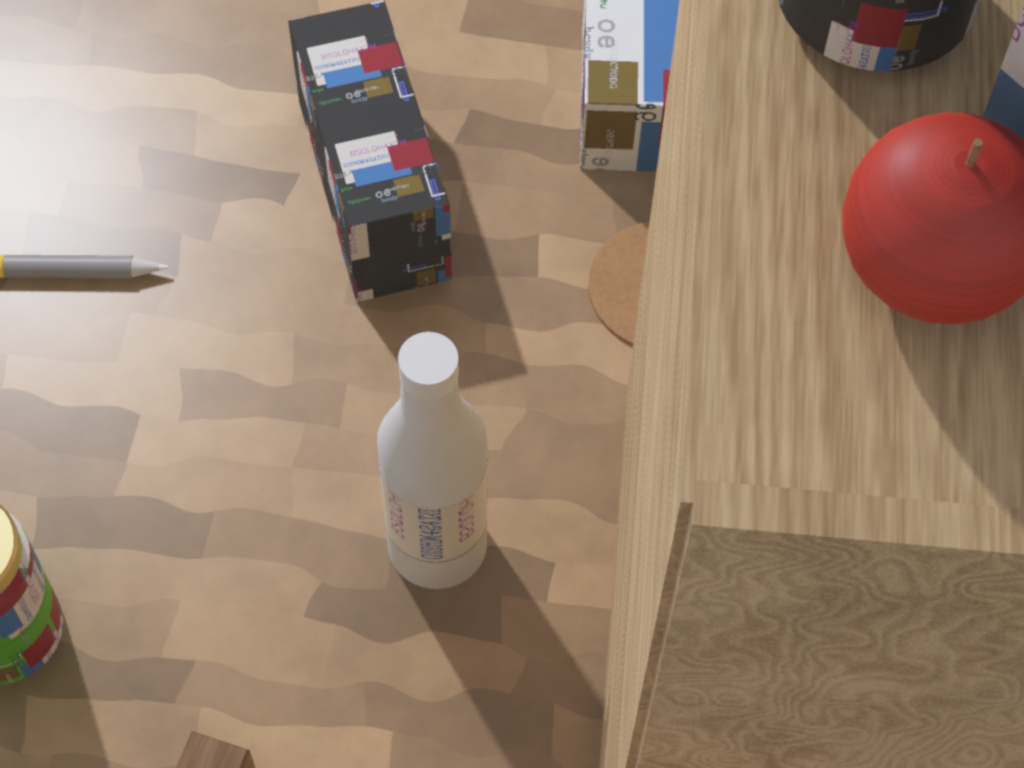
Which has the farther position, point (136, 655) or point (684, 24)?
point (136, 655)

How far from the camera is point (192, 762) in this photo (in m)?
1.115

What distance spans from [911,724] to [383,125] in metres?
0.662

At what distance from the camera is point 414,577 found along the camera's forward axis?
119.5cm

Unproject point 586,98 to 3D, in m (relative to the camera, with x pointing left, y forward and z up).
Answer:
(-0.047, 1.282, 0.182)

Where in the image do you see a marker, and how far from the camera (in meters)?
(75, 266), 1.289 meters

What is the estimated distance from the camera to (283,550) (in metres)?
1.213

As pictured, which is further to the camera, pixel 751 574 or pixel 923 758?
pixel 923 758

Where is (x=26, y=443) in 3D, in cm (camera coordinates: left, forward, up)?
(30.0, 124.5, -3.7)

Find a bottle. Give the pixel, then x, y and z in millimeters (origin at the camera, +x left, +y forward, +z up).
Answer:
(433, 469), at (42, 1070, -45)

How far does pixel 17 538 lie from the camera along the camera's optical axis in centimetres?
108.1

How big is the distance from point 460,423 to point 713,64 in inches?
17.62

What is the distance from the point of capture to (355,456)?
1243 millimetres

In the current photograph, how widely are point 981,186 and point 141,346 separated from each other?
0.812 m

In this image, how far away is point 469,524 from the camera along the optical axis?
1139 mm

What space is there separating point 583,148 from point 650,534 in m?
0.616

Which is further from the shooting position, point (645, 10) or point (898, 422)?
point (645, 10)

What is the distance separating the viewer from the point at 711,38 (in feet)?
2.117

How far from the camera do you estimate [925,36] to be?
0.619m
